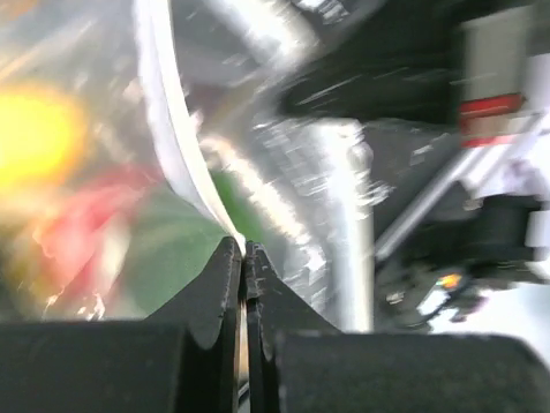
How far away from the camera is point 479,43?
14.4 cm

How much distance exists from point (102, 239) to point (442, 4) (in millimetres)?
330

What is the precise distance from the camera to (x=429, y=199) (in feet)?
1.830

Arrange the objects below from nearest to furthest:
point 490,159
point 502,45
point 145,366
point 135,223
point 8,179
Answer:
point 145,366, point 502,45, point 8,179, point 135,223, point 490,159

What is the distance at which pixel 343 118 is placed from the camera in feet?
0.646

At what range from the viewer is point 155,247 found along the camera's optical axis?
1.348 feet

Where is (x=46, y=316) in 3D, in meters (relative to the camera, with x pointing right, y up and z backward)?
(-0.187, -0.090, -0.358)

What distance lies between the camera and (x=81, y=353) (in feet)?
0.107

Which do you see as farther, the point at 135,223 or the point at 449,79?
the point at 135,223

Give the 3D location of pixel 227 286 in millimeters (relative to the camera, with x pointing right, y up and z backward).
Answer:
(-10, -17, -98)

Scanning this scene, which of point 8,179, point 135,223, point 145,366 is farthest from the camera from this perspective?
point 135,223

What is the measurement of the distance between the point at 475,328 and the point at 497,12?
523 mm

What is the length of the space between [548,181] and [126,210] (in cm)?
59.2

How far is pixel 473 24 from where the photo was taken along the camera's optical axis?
142 millimetres

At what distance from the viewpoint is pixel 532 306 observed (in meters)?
0.631

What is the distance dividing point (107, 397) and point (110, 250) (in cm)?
38.4

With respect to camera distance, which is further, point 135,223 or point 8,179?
point 135,223

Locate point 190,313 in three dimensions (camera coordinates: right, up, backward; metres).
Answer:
(-0.016, -0.020, -0.084)

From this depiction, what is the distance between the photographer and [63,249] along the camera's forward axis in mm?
370

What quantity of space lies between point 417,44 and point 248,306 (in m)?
0.124

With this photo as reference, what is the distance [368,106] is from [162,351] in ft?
0.550

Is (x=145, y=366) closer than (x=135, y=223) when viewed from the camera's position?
Yes

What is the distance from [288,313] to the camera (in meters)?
0.084
